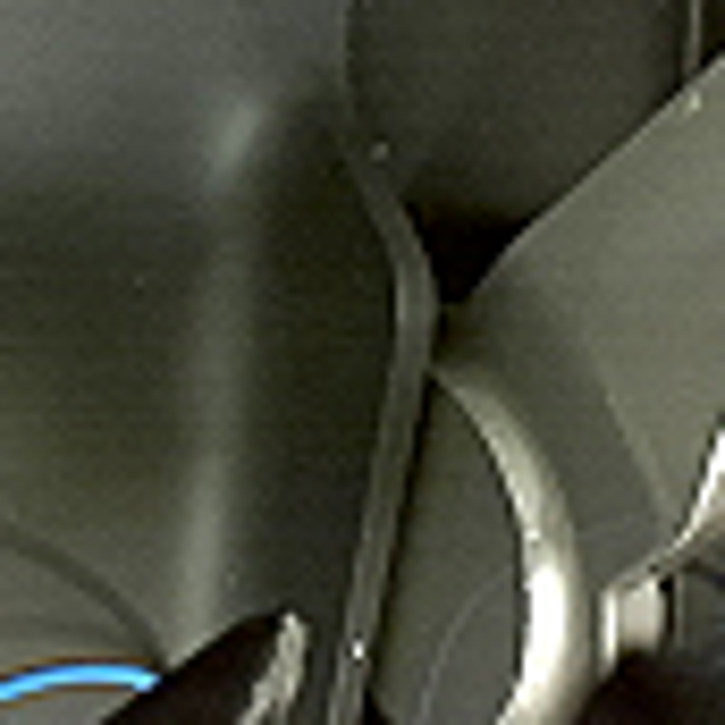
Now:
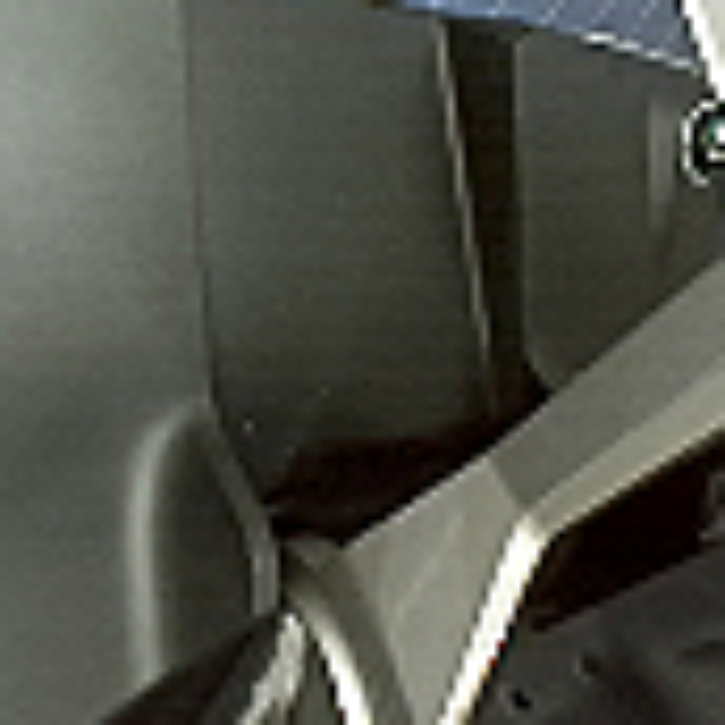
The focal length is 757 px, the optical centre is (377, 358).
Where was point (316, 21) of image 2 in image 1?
out of view
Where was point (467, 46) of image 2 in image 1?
out of view
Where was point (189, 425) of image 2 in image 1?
[313, 90]
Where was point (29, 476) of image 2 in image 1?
[53, 101]
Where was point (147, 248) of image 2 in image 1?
out of view
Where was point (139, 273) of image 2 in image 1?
out of view
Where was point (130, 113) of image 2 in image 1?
out of view
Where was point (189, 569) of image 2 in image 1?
[288, 311]
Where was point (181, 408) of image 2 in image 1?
[302, 62]
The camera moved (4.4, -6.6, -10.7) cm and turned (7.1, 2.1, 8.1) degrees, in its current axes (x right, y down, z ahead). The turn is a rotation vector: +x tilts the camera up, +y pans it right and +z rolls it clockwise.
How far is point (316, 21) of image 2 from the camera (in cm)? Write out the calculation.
In image 1: out of view, so can't triangulate
Depth ≈ 39.3 cm
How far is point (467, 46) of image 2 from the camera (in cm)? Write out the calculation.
In image 1: out of view, so can't triangulate
Depth ≈ 43.2 cm
